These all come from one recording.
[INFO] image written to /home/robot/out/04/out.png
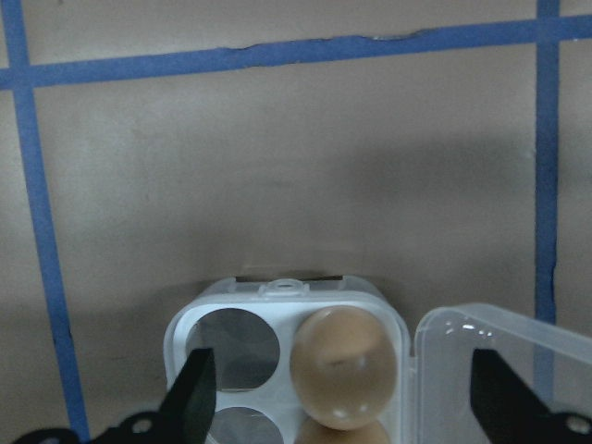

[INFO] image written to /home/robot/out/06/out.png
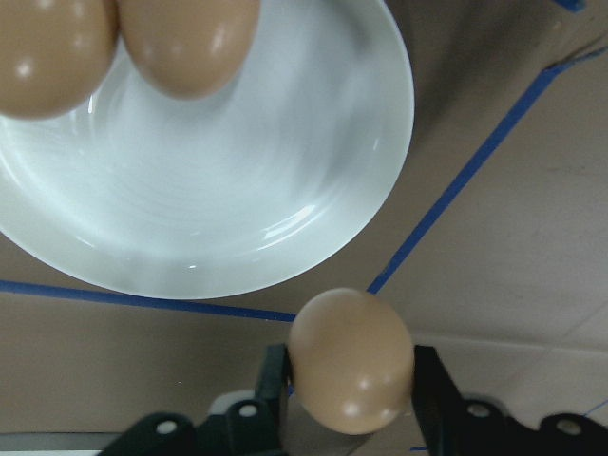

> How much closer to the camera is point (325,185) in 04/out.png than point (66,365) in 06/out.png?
10.1 centimeters
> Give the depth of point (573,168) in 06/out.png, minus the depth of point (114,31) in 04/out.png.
6.9 centimeters
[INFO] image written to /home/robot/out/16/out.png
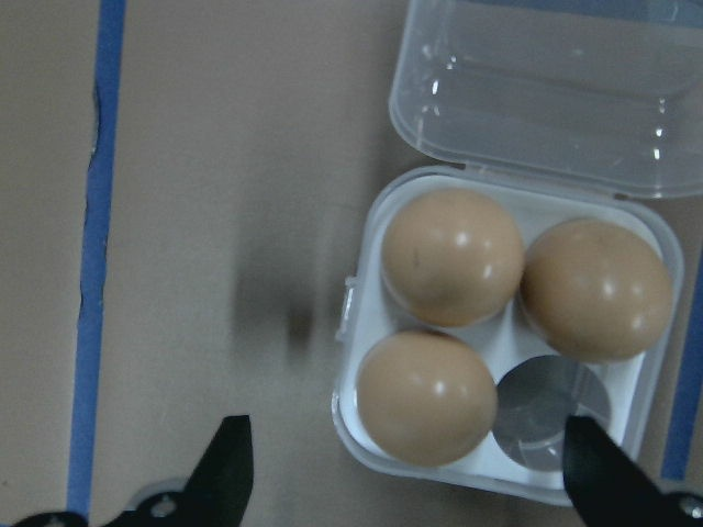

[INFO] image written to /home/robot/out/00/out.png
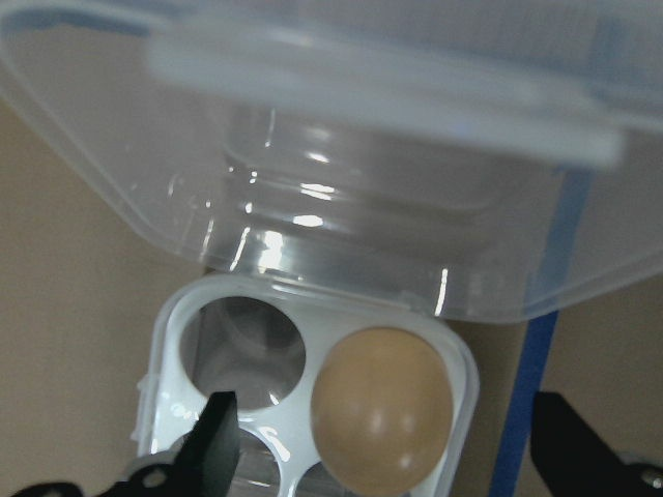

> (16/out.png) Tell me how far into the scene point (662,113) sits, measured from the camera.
19.5 centimeters
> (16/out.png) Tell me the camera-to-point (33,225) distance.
20.3 centimeters
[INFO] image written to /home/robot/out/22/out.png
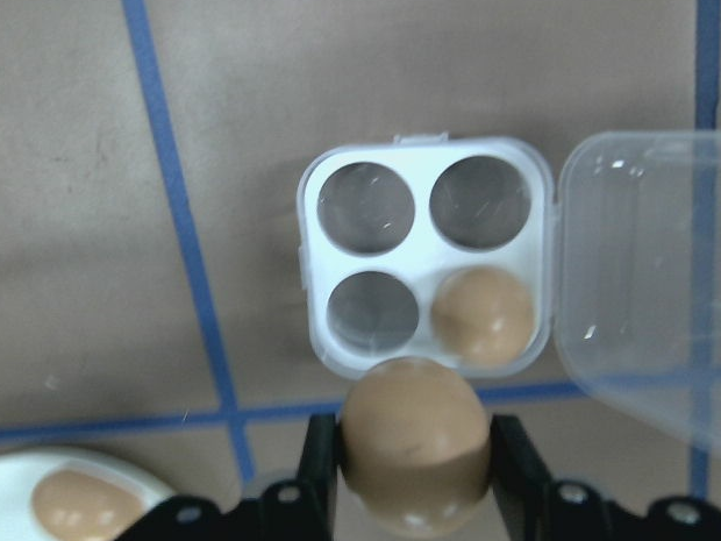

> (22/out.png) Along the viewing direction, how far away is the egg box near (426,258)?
22.5 centimeters
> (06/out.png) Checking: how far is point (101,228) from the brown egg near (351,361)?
15.8 centimeters
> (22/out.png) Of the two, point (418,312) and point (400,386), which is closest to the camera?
point (400,386)
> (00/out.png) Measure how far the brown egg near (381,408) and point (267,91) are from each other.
11.2 centimeters
